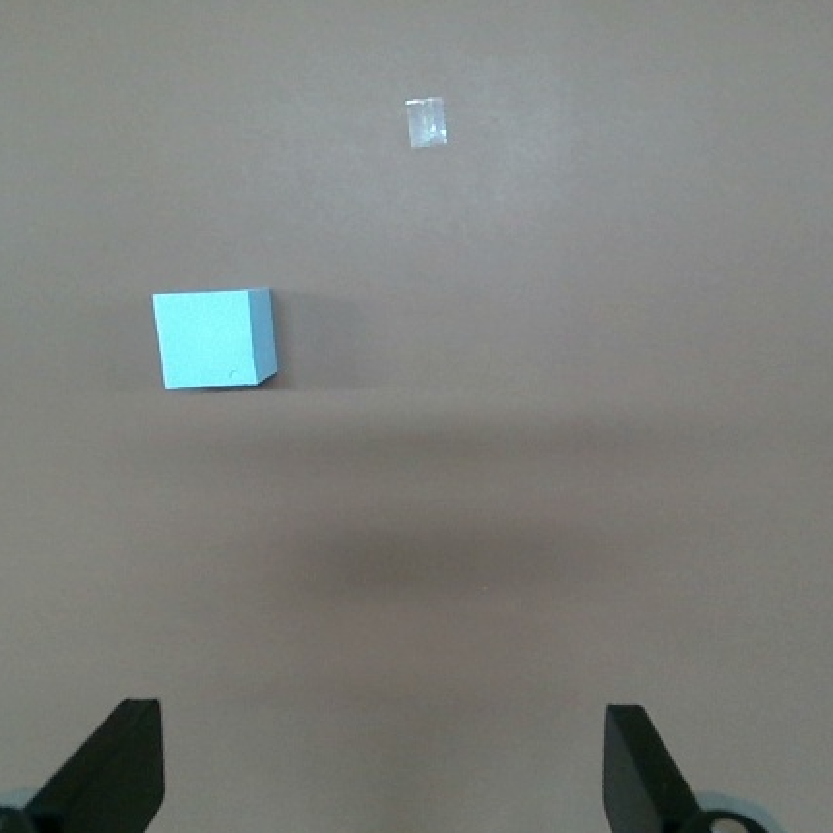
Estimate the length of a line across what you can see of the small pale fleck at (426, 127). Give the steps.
Real size ≈ 3.0 cm
Edge pixels: (423, 99), (429, 148)
Apparent size = √((429 − 423)² + (148 − 99)²) = 49 px
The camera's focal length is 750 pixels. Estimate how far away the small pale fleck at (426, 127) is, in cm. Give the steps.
Distance = focal length × real size / apparent size = 750 × 3.0 / 49 = 45.9 cm
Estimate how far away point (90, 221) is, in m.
0.509
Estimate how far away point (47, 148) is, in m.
0.498
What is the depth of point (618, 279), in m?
0.510
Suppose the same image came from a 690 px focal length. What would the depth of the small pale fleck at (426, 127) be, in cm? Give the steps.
Distance = focal length × real size / apparent size = 690 × 3.0 / 49 = 42.2 cm
